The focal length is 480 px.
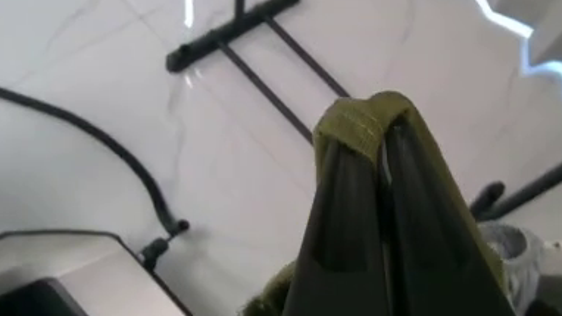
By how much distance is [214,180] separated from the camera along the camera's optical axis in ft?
3.428

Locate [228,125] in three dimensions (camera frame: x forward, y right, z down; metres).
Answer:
(1.097, -0.115, -0.074)

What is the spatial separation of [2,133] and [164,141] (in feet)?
1.040

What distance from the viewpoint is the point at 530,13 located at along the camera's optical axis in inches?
49.51

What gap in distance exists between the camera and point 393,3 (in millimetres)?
1311

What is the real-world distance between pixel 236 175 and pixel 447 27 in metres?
0.744

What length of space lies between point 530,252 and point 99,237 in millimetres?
583

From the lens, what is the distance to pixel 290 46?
1203 mm

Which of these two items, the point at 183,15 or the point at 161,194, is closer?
the point at 161,194

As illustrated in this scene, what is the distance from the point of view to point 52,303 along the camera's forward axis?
67.6 cm

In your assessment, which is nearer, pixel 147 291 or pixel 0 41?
pixel 147 291

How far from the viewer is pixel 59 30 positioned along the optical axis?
1149 mm

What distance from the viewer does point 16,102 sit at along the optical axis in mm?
1059

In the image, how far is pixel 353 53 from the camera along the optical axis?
122.7 centimetres

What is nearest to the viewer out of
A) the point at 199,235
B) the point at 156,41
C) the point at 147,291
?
the point at 147,291

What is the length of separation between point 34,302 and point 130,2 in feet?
2.584

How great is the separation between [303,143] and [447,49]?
51.9 cm

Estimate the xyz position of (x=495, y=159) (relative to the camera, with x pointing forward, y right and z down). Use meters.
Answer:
(1.152, 0.538, 0.004)

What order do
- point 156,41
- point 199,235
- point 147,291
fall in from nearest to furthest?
point 147,291, point 199,235, point 156,41

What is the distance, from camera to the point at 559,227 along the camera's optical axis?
1.098 metres

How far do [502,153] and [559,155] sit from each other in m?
0.167

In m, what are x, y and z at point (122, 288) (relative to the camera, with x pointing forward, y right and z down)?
(0.698, -0.218, 0.182)
